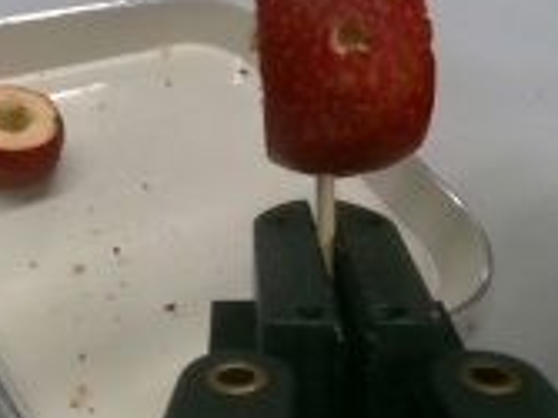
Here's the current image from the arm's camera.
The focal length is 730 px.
The tray at x=185, y=18 is at a depth of 266 millimetres.
Of pixel x=439, y=215 and pixel x=502, y=178, the more remote from the camera is pixel x=502, y=178.
The distance from the camera to pixel x=482, y=239 is 224 millimetres.
Given pixel x=339, y=51 and pixel x=98, y=95, the farther one from the lens is pixel x=98, y=95.
